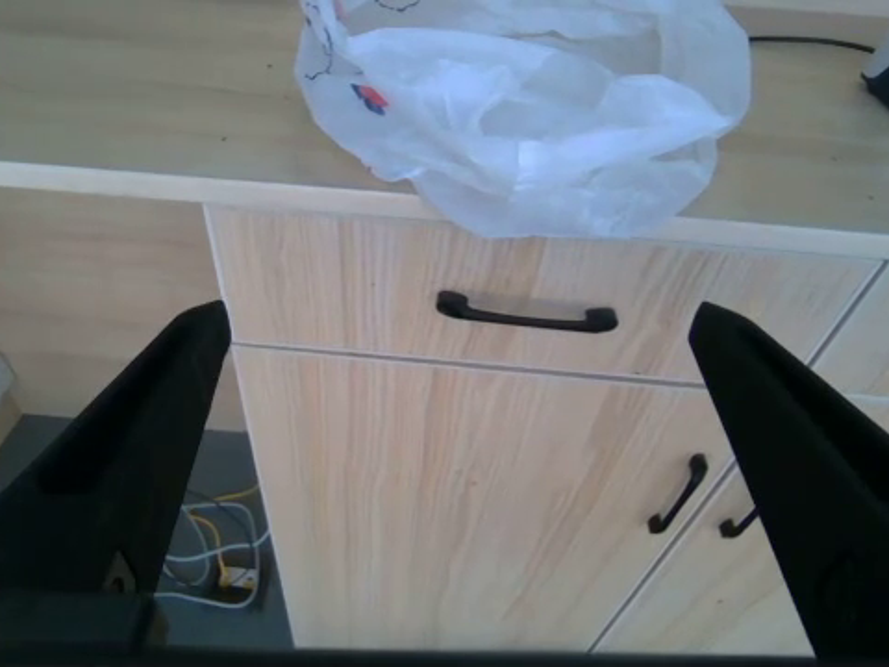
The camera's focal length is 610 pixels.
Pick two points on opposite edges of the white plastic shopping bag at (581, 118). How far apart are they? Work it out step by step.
Physical size ≈ 23.6 cm
Opposite edges: (315, 118), (739, 118)
Size in pixels = 739 - 315 = 424 px
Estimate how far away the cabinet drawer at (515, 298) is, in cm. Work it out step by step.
Physical size ≈ 43.5 cm
Opposite edges: (223, 273), (832, 326)
Size in pixels = √((832 - 223)² + (326 - 273)²) = 611 px
Distance = focal length × physical size / size in pixels = 610 × 43.5 / 611 = 43.4 cm
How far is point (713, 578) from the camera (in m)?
0.697
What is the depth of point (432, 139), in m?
0.319
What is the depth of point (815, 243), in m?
0.380
